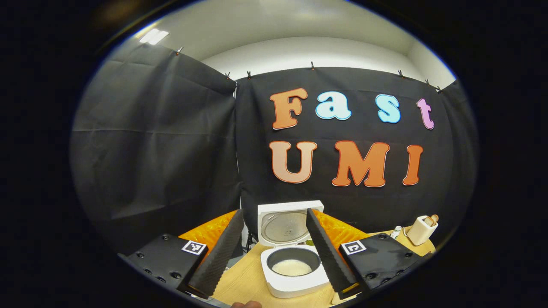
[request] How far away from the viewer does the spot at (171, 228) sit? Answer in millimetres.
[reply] Estimated at 473 millimetres.
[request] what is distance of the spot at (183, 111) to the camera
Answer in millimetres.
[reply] That's 618 millimetres.
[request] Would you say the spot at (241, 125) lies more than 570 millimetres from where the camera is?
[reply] Yes.
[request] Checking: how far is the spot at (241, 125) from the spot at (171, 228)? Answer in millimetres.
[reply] I get 968 millimetres.
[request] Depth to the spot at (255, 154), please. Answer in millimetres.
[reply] It's 1014 millimetres away.
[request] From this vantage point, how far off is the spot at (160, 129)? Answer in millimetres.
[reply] 489 millimetres.
